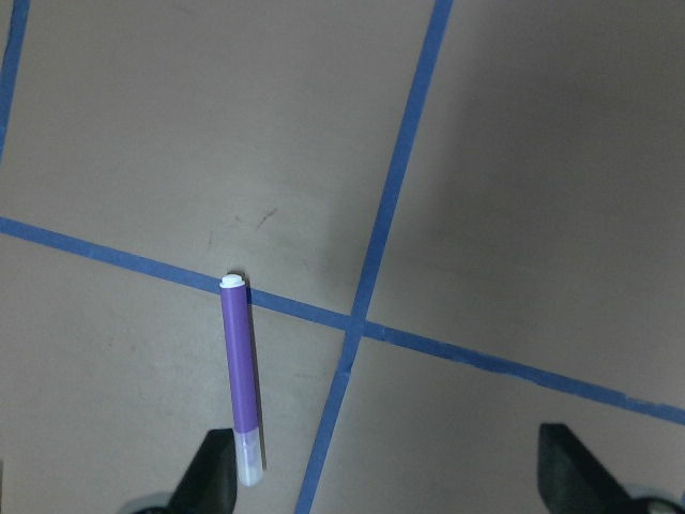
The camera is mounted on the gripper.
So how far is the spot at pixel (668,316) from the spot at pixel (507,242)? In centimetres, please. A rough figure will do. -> about 11 centimetres
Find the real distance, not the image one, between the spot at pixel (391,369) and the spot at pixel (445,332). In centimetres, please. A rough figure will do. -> about 4 centimetres
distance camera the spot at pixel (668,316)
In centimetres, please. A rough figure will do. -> about 32 centimetres
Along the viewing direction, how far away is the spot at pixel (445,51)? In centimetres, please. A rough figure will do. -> about 29 centimetres
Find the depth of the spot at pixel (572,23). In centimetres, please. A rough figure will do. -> about 29 centimetres
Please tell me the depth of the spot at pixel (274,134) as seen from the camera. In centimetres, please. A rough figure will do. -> about 30 centimetres
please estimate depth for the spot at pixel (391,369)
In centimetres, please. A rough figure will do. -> about 33 centimetres
